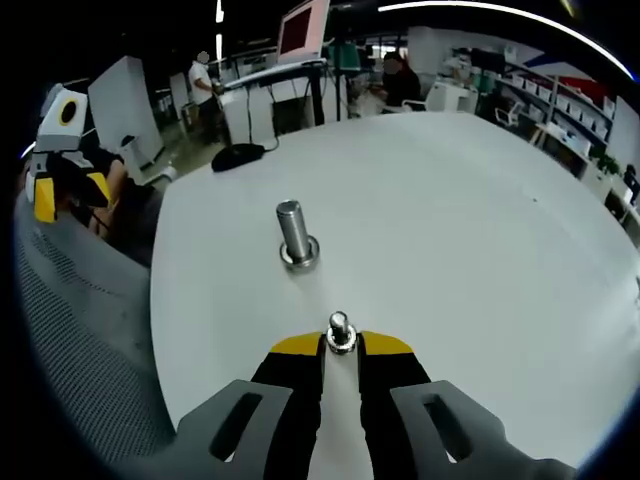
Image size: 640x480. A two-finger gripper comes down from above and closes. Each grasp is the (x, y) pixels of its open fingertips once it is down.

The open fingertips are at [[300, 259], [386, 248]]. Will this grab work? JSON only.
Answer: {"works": false, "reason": "misses"}

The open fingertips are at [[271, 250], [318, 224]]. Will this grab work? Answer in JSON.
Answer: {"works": true}

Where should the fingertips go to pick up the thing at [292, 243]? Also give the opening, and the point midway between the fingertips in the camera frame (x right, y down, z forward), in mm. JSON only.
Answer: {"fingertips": [[271, 238], [319, 231]], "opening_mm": 41, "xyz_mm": [-30, -4, 174]}

